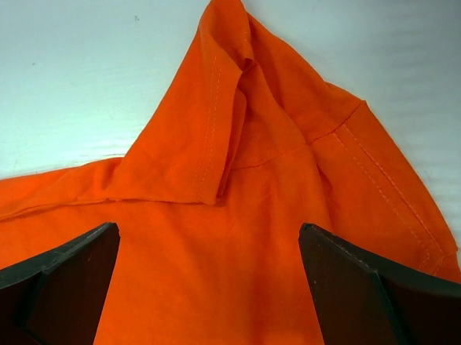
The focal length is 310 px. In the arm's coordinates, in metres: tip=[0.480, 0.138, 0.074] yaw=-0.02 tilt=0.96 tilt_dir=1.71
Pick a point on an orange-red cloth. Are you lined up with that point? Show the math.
Orange-red cloth: pixel (254, 149)
Spot straight below the gripper: (231, 224)
Gap right in the image ≈ 0.017 m
Gap up in the image ≈ 0.053 m
Image right, in the arm's axes = (cos(yaw), sin(yaw)) = (cos(-0.02), sin(-0.02)) = (1.000, -0.020)
Image up, in the arm's axes = (-sin(yaw), cos(yaw)) = (0.020, 1.000)
Move = gap right × image right + gap up × image up = 0.017 × (1.000, -0.020) + 0.053 × (0.020, 1.000) = (0.018, 0.053) m
New position = tip + move = (0.480, 0.138) + (0.018, 0.053) = (0.498, 0.191) m
Distance to move = √(0.018² + 0.053²) = 0.056 m
Lined up (within 0.02 m)? 0.056 ≥ 0.02, so no
